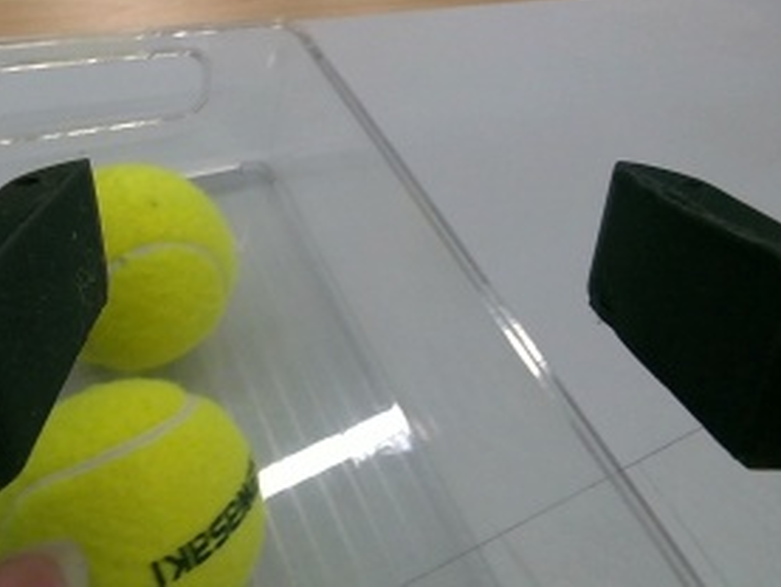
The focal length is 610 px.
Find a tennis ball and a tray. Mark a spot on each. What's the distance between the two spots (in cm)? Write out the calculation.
Tennis ball: at (167, 230), depth ~ 17.7 cm
Tray: at (370, 365), depth ~ 23.4 cm
Difference across the image ~ 8.1 cm
Depth difference = 23.4 - 17.7 = 5.7 cm
Distance = sqrt(difference across the image**2 + depth difference**2) = sqrt(8.1**2 + 5.7**2) = 9.9 cm
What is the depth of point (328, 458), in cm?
20.8
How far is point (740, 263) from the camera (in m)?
0.073
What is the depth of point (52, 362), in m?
0.083
